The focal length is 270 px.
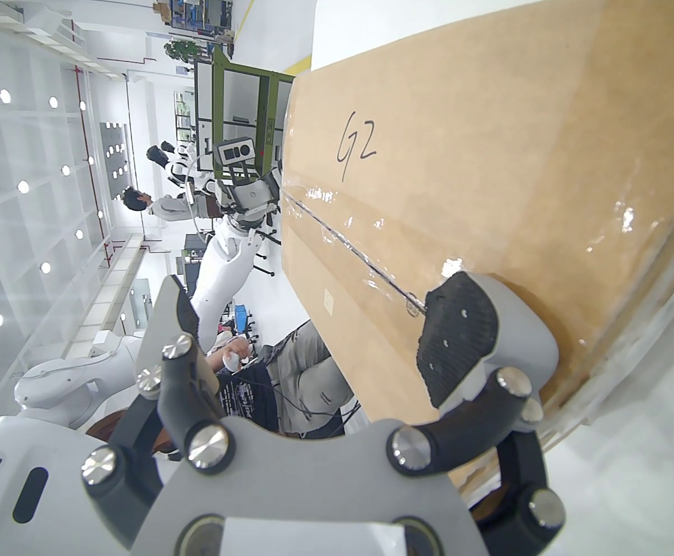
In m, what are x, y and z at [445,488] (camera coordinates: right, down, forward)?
(0.021, 0.041, 0.052)

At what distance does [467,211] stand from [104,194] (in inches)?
287.74

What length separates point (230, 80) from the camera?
1.474m

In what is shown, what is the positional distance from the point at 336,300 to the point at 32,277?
6.035 metres

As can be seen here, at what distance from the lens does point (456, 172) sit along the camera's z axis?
10.0 centimetres

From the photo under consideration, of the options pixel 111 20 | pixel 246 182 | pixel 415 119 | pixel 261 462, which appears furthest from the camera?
pixel 111 20

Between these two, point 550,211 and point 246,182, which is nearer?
point 550,211

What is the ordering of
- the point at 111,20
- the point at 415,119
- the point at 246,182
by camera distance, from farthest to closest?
the point at 111,20
the point at 246,182
the point at 415,119

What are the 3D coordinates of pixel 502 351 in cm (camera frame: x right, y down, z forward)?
(4.2, 1.9, 7.0)

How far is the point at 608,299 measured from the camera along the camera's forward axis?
6.5 cm

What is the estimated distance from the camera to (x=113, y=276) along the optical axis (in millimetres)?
5141

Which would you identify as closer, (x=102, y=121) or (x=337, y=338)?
(x=337, y=338)

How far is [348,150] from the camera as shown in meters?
0.166

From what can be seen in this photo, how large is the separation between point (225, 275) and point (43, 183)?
6.105 meters

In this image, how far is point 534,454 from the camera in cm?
6.7

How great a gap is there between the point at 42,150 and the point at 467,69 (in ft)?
22.166

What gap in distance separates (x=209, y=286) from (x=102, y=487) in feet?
1.873

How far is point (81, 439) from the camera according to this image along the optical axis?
0.375 m

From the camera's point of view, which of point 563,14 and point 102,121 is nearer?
point 563,14

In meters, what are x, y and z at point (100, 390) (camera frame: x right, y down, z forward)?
(-0.451, 0.216, 0.473)

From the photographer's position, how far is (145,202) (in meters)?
2.638

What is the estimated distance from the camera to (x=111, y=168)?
5046 mm

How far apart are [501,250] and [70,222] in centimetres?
693.0
